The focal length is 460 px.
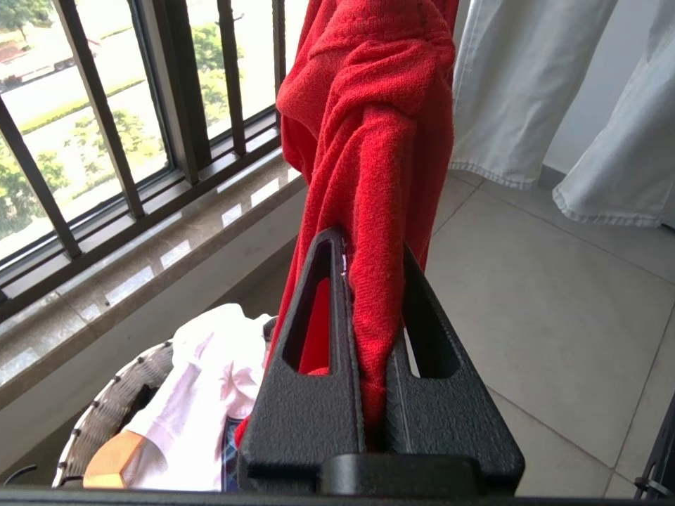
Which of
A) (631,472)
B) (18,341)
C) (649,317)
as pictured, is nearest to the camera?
(18,341)

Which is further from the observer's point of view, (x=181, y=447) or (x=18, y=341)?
(x=18, y=341)

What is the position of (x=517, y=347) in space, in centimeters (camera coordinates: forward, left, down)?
(109.6, -42.5, 22.5)

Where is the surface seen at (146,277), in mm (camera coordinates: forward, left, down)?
(810, 347, 44)

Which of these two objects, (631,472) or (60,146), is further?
(631,472)

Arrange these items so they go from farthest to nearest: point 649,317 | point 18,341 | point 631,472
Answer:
point 649,317, point 631,472, point 18,341

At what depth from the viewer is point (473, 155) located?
86.6 cm

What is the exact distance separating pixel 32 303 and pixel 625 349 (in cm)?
126.7

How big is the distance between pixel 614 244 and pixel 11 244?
4.841 feet

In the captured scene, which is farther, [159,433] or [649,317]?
[649,317]

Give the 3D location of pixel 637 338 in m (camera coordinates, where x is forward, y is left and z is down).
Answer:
(1.136, -0.730, 0.209)

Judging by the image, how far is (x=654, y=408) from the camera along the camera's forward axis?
1.020 m

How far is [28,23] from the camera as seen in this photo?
0.556 meters

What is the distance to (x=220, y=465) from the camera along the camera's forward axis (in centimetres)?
54.0

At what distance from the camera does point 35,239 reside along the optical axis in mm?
745

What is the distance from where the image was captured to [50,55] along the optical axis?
597mm

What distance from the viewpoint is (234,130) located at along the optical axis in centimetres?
92.6

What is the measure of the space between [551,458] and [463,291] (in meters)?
0.428

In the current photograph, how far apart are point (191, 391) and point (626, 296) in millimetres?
1137

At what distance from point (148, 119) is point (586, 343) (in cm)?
109.9

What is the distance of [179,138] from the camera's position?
2.715 feet

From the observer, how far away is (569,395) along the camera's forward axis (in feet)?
3.358

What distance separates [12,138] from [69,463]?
0.427 meters
